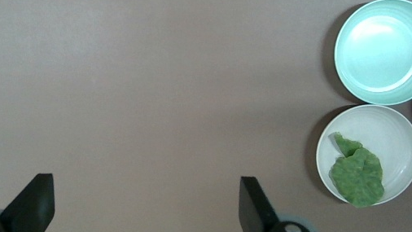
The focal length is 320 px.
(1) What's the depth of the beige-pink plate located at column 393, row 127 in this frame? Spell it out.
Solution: Sixty centimetres
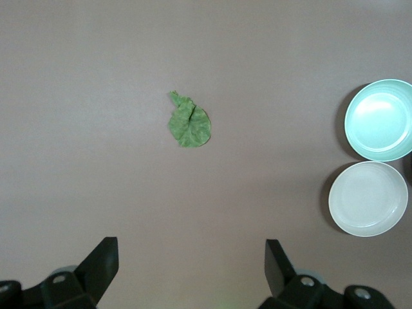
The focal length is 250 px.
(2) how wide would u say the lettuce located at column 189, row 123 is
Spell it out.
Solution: Ten centimetres
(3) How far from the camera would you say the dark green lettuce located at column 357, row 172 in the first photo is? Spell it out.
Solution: Sixty-one centimetres
